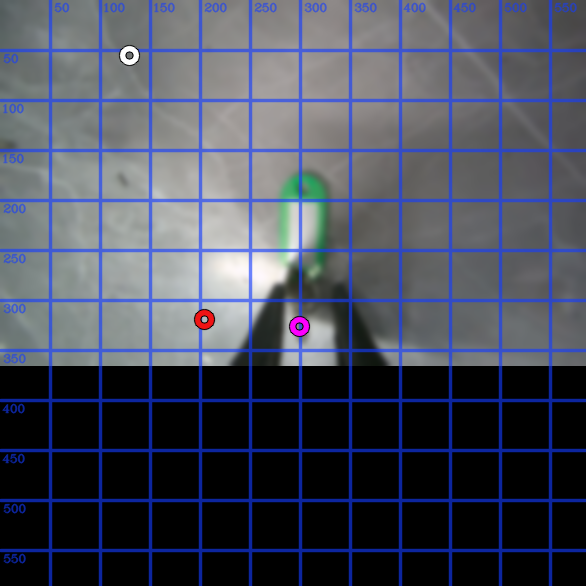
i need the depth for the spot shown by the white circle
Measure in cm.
11.2 cm
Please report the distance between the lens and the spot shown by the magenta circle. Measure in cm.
10.2 cm
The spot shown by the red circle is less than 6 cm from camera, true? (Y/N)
N
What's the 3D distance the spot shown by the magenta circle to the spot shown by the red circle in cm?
5.6 cm
